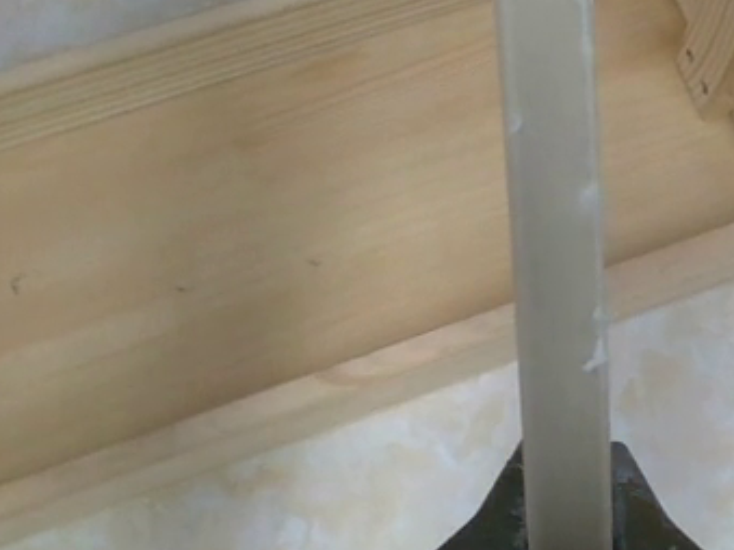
**Question:** Say the depth of the point at (5, 468).
**Answer:** 21.0 inches or so.

**Question:** Give the 3D distance separating the point at (475, 393) and the point at (42, 241).
**Answer:** About 10.2 inches apart.

**Question:** the depth at the point at (620, 384)?
**Answer:** Roughly 19.6 inches.

**Question:** Can you tell how far the point at (328, 382) is from the camera?
**Answer:** It's about 18.5 inches away.

**Question:** How far away from the viewer does the point at (42, 241) sit?
**Answer:** Roughly 22.7 inches from the viewpoint.

**Question:** Which is at less depth: the point at (150, 3) or the point at (475, 393)?
**Answer:** The closer one is the point at (475, 393).

